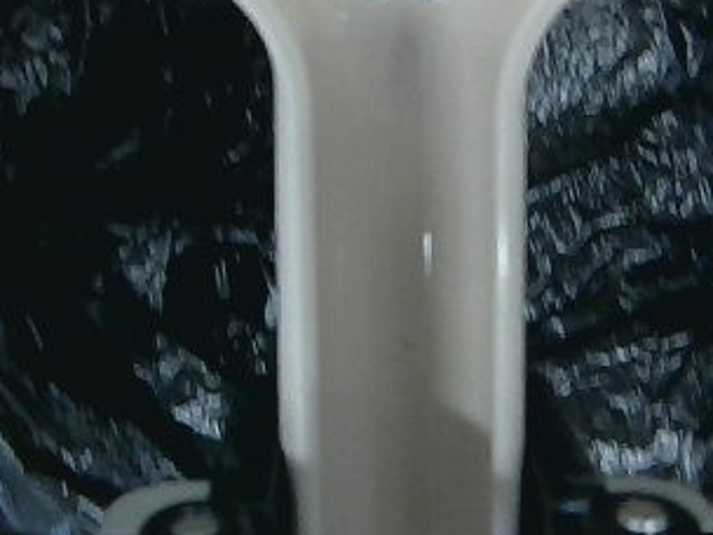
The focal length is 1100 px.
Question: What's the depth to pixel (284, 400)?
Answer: ~13.9 cm

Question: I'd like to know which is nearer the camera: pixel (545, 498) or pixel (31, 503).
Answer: pixel (545, 498)

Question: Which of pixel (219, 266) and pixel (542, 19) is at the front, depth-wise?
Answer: pixel (542, 19)

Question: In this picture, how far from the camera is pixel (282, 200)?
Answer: ~13.8 cm

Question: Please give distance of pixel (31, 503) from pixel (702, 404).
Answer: ~19.2 cm

